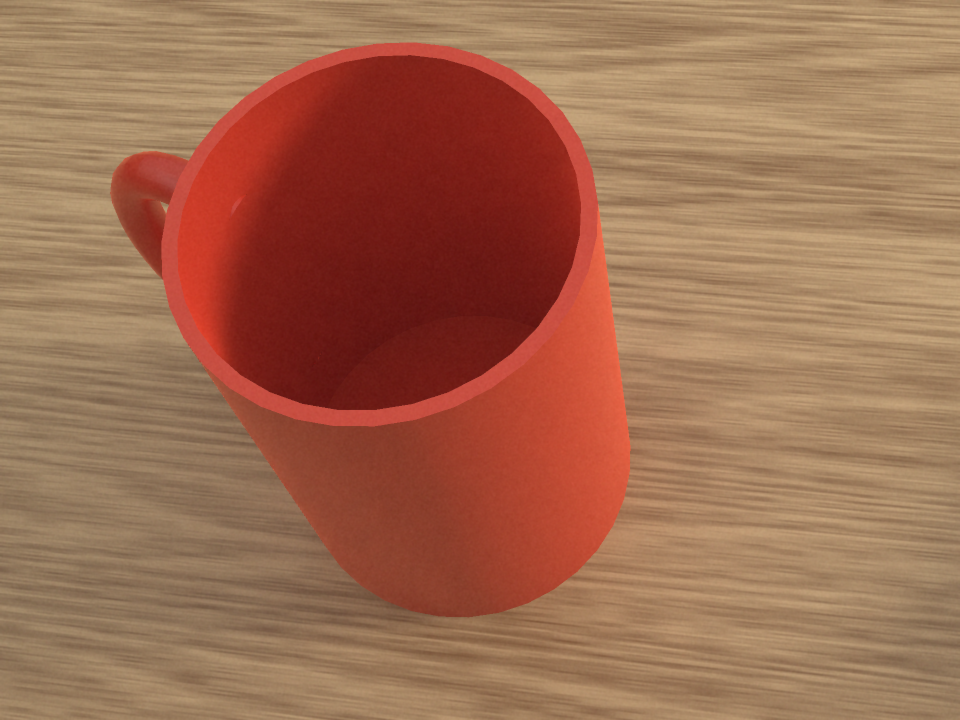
When point [413, 331] and point [311, 224] are compared by distance to the camera, the closer is point [311, 224].
The photo places the mug located at [402, 295] at a depth of 380 millimeters.
Looking at point [610, 213] and point [485, 586], what sits nearer the lens is point [485, 586].
Measured point to point, the mug located at [402, 295] and point [887, 36] are 151 millimeters apart.
Looking through the camera, point [776, 441] is about 373 millimeters away.
